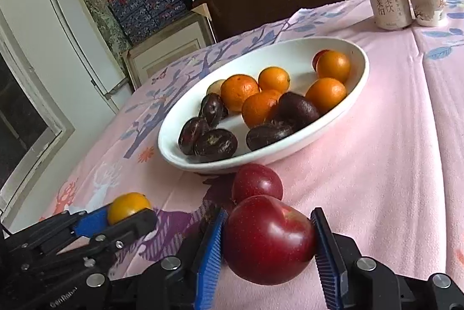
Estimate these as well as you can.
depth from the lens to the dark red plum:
4 in
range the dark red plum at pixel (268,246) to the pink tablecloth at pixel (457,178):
5 in
